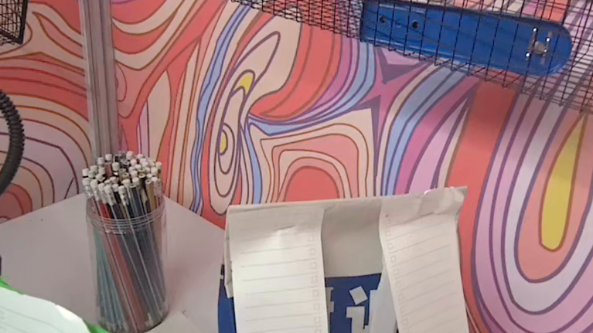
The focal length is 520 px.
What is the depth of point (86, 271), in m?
0.70
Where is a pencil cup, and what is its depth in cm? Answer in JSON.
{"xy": [124, 237], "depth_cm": 55.7}
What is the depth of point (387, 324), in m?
0.43
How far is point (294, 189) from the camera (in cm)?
75.3
